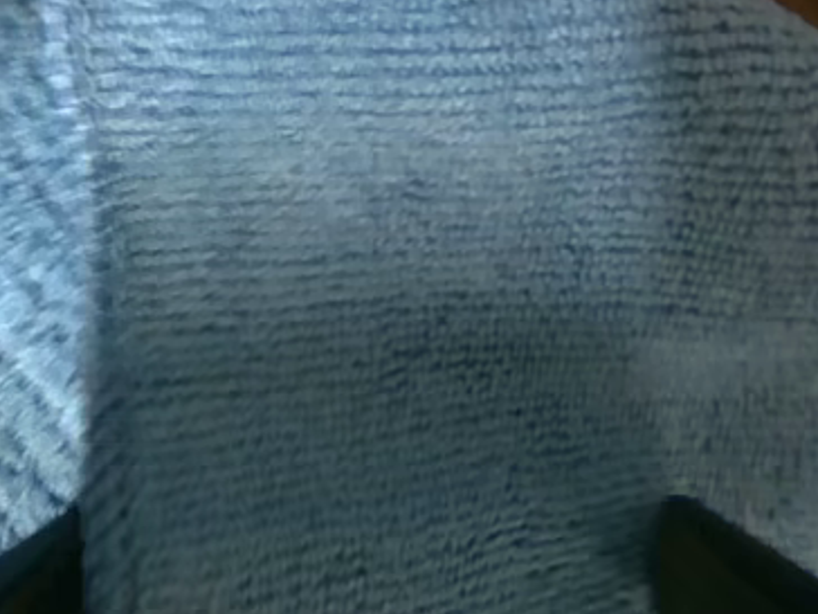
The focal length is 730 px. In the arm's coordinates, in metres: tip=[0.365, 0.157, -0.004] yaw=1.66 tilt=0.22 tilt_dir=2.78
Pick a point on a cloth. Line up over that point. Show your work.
Cloth: pixel (549, 253)
Going straight down, the gripper lands at: (365, 559)
Gap right in the picture ≈ 0.023 m
Gap up in the picture ≈ 0.040 m
Picture right, in the arm's axes = (cos(yaw), sin(yaw)) = (cos(1.66), sin(1.66)) = (-0.089, 0.996)
Picture up, in the arm's axes = (-sin(yaw), cos(yaw)) = (-0.996, -0.089)
Move = gap right × picture right + gap up × picture up = 0.023 × (-0.089, 0.996) + 0.040 × (-0.996, -0.089) = (-0.042, 0.019) m
Goal = tip + move = (0.365, 0.157) + (-0.042, 0.019) = (0.323, 0.176) m
Distance to move = √((-0.042)² + 0.019²) = 0.046 m
Lined up already (within 0.02 m)? 0.046 ≥ 0.02, so no
